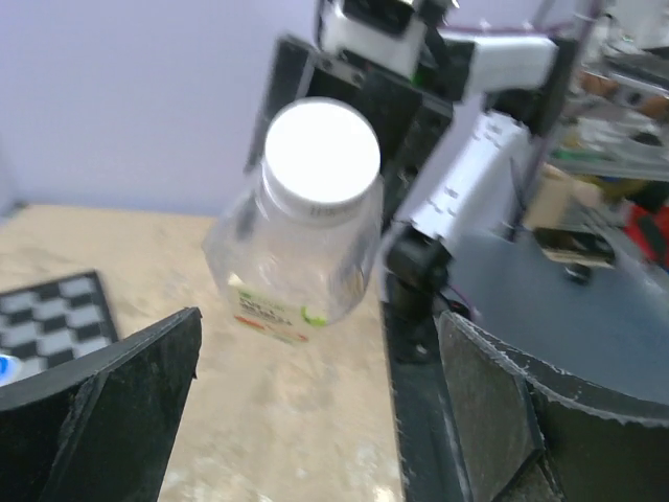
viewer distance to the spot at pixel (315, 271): 17 cm
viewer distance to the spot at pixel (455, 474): 44 cm
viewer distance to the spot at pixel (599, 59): 63 cm
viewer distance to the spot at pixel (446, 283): 57 cm
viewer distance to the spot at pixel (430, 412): 50 cm
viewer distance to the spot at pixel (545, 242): 83 cm
